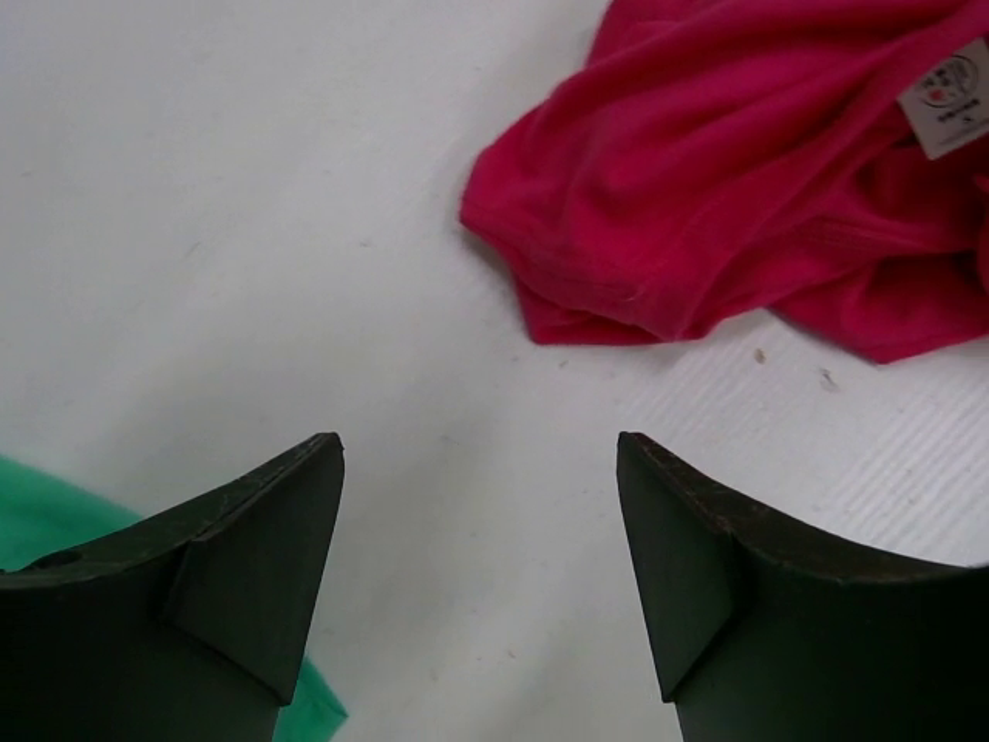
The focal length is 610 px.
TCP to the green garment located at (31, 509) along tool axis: 35 mm
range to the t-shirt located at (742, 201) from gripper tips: 127 mm
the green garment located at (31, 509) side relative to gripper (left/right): Left
